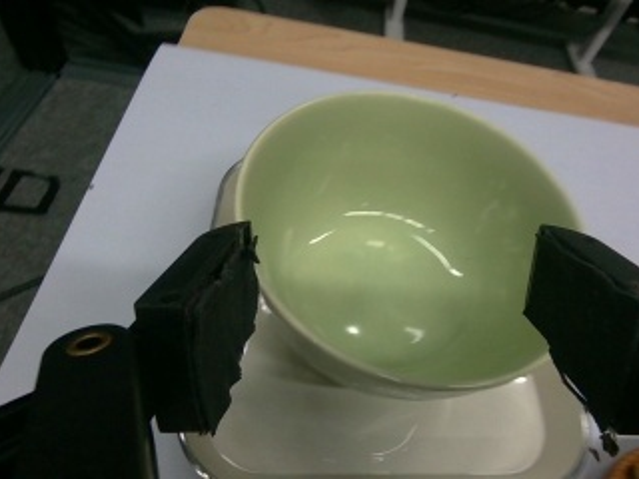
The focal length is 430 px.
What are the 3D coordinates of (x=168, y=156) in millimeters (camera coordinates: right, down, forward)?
(-77, -43, 229)

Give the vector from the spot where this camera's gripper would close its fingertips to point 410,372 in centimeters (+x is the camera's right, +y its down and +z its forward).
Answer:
(1.6, 4.4, 5.2)

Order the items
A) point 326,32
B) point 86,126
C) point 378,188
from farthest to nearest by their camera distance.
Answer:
1. point 86,126
2. point 326,32
3. point 378,188

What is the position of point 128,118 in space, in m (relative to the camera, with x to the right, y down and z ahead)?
(-0.102, -0.065, 0.240)

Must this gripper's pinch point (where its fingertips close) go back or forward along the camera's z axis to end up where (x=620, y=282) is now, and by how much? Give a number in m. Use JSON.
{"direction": "back", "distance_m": 0.042}

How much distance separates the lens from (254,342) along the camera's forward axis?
0.176 meters

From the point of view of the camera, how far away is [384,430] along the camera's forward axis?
0.531 ft

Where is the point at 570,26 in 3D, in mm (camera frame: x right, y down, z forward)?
(1050, -893, 1724)

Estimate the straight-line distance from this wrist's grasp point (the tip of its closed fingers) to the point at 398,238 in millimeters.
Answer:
92

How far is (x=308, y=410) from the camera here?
0.534ft

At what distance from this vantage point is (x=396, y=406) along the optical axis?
6.59 inches

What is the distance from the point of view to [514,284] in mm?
166

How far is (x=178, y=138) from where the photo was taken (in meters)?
0.236

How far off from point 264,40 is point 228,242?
0.290 metres

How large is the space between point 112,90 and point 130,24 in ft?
0.580

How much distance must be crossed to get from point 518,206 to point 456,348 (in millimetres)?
63

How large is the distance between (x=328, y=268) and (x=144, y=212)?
0.090m

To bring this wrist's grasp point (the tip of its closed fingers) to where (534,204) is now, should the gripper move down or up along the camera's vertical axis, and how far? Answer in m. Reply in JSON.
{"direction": "up", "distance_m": 0.020}

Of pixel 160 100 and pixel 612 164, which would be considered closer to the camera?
pixel 160 100

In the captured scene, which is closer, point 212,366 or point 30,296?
point 212,366

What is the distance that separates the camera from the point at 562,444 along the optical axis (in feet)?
0.535

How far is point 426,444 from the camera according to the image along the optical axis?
160 mm

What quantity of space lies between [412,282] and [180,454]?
0.372 feet

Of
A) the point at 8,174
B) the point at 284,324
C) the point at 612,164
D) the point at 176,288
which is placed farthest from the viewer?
the point at 8,174

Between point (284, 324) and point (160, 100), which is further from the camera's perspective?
point (160, 100)

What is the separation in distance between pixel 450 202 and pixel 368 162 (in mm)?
42

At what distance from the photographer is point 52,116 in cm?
106.1
